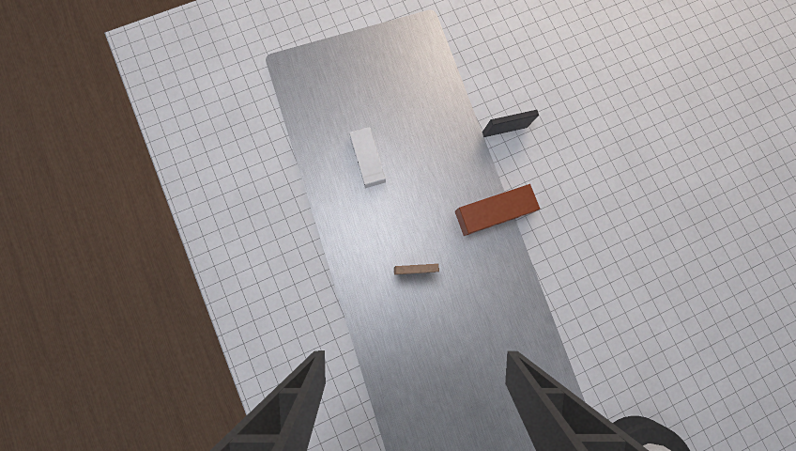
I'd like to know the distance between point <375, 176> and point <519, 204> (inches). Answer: 6.0
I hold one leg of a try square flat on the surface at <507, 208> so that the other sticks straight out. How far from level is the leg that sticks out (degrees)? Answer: 90
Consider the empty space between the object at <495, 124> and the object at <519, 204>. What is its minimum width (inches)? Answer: 2.7
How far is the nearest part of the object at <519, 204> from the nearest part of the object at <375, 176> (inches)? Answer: 3.2
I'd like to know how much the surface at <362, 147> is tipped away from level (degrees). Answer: 0
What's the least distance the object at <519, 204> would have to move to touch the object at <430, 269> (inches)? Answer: 1.9
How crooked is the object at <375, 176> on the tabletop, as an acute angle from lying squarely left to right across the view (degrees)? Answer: 73
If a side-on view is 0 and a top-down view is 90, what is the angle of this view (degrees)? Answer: 81
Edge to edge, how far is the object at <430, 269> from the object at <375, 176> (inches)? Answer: 3.6
